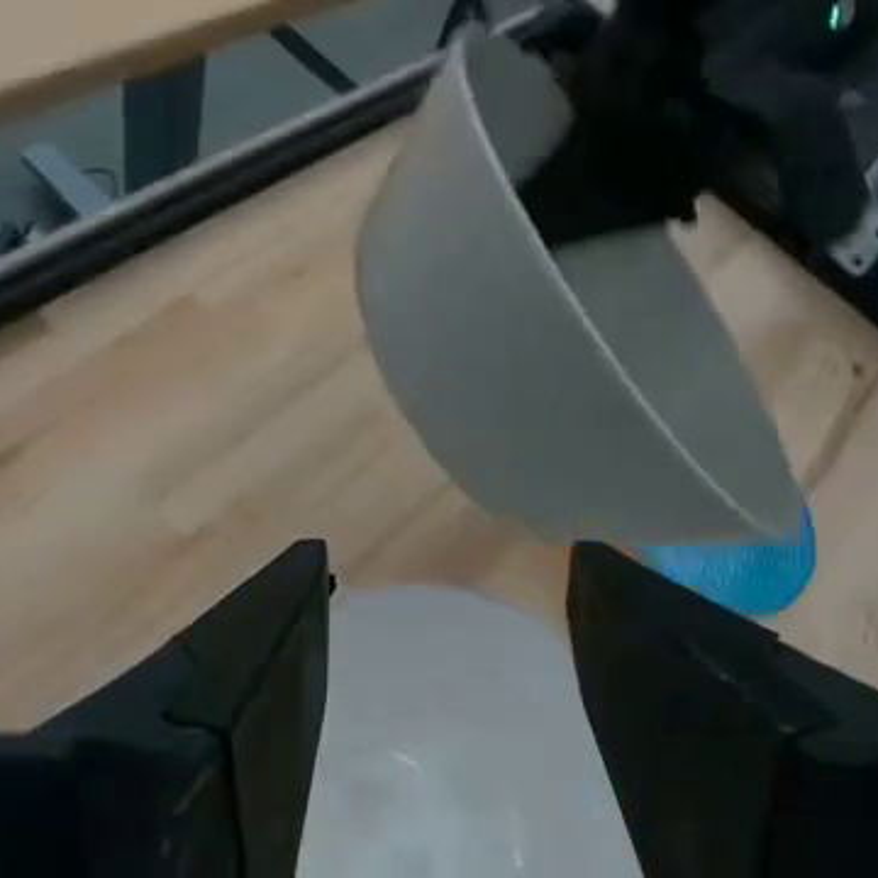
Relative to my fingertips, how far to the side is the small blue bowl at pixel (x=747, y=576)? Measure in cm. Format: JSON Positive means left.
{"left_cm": -19.1}
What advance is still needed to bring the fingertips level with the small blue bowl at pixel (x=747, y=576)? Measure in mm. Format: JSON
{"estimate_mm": 303}
